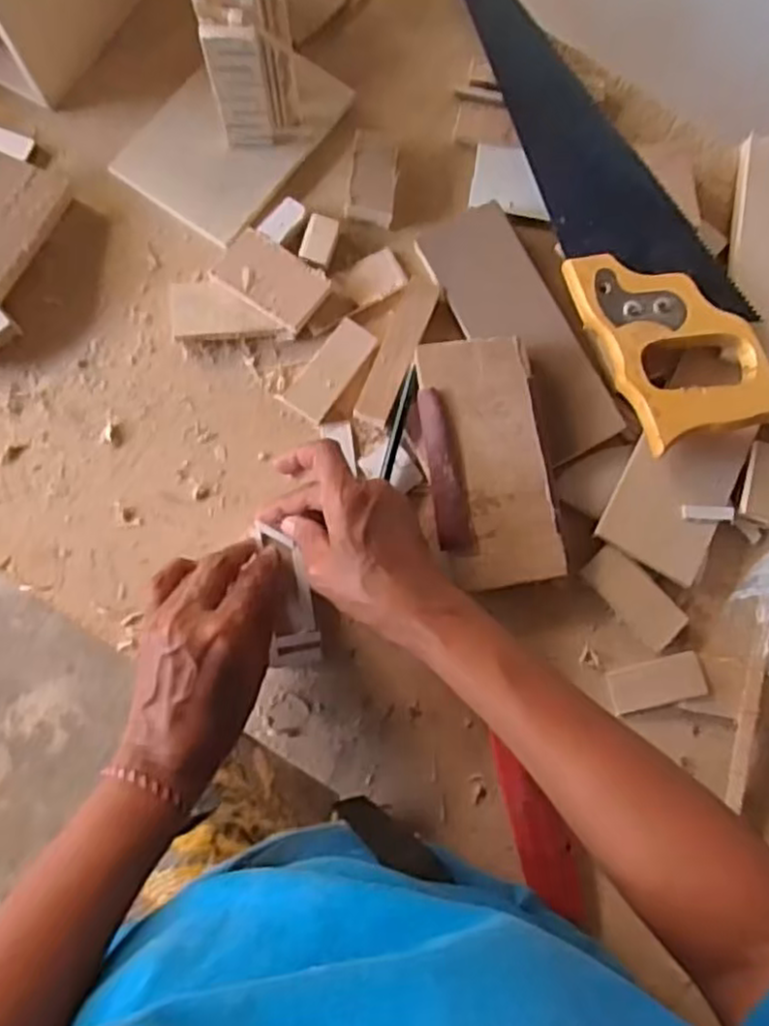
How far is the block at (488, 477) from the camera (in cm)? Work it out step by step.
Edge pixels: (465, 340), (510, 586)
Physical size ~ 15.6 cm
Apparent size = sqrt((510 - 465)**2 + (586 - 340)**2) = 250 px
Focal length ~ 730 px
Distance from the camera = focal length * physical size / apparent size = 730 * 15.6 / 250 = 45.6 cm
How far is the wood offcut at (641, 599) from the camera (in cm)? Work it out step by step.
Edge pixels: (593, 556), (675, 639)
Physical size ~ 7.4 cm
Apparent size = sqrt((675 - 593)**2 + (639 - 556)**2) = 117 px
Distance from the camera = focal length * physical size / apparent size = 730 * 7.4 / 117 = 46.2 cm
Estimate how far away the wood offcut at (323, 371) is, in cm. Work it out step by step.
Edge pixels: (364, 327), (298, 415)
Physical size ~ 7.1 cm
Apparent size = sqrt((364 - 298)**2 + (415 - 327)**2) = 110 px
Distance from the camera = focal length * physical size / apparent size = 730 * 7.1 / 110 = 47.1 cm
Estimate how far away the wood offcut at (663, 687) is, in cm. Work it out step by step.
Edge pixels: (608, 695), (703, 670)
Physical size ~ 6.2 cm
Apparent size = sqrt((703 - 608)**2 + (695 - 670)**2) = 98 px
Distance from the camera = focal length * physical size / apparent size = 730 * 6.2 / 98 = 46.2 cm
